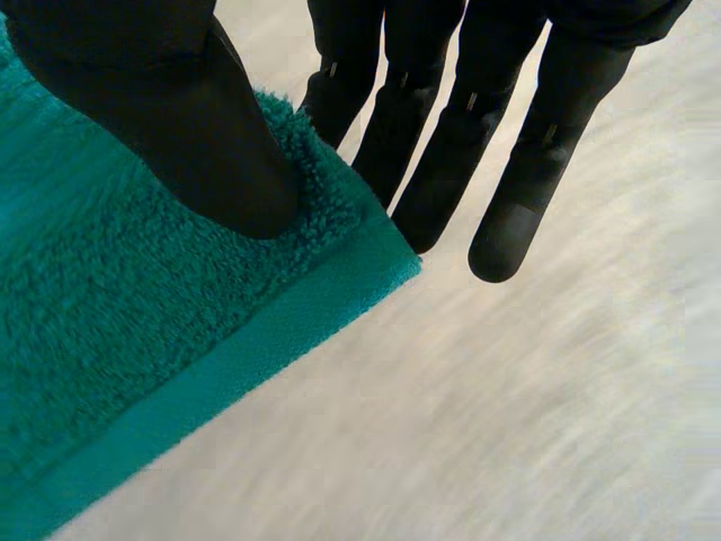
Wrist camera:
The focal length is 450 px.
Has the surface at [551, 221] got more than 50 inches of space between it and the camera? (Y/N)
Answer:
N
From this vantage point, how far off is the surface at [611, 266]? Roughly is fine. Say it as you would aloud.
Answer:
twenty inches
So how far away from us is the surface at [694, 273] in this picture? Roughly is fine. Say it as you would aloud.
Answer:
twenty inches
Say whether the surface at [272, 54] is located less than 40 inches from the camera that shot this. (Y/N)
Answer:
Y
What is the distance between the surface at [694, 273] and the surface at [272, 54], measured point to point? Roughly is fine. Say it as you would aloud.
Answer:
twenty-two inches
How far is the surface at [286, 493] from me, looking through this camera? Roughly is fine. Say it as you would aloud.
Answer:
eighteen inches
